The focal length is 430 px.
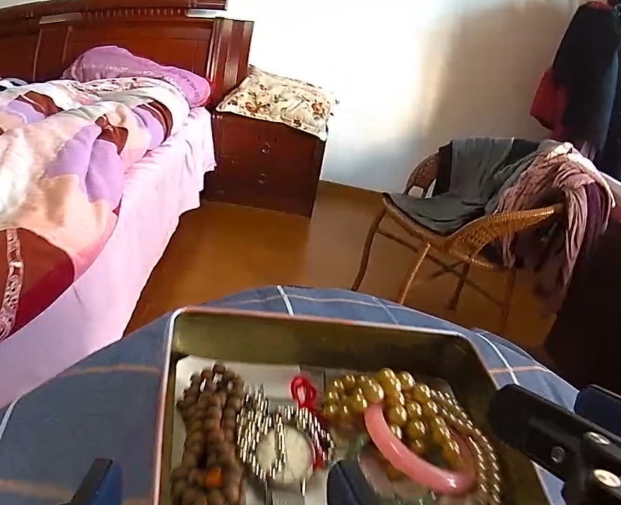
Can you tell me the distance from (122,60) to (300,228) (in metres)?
1.14

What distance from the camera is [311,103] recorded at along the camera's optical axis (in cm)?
196.8

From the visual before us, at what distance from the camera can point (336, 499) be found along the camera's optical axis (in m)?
0.10

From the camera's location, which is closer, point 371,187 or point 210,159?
point 210,159

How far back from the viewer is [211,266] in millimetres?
1584

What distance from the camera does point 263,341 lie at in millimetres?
256

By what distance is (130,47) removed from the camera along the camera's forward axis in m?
1.87

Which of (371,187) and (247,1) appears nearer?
(247,1)

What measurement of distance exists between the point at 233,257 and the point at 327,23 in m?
1.39

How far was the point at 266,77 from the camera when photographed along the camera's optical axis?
202.5 centimetres

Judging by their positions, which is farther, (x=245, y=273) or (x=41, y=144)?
(x=245, y=273)

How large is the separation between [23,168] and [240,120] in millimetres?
1402

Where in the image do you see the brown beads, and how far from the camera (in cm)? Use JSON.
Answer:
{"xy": [211, 470], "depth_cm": 17.1}

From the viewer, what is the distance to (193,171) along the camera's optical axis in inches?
62.81

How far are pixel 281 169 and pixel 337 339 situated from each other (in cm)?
184.8

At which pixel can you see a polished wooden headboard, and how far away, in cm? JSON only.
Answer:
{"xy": [84, 36], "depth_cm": 182.9}

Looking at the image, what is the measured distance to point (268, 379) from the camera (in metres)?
0.26

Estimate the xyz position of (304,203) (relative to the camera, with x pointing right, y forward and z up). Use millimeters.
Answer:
(-26, 2144, 242)

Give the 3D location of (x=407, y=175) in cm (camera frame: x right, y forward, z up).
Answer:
(57.1, 249.3, 46.6)
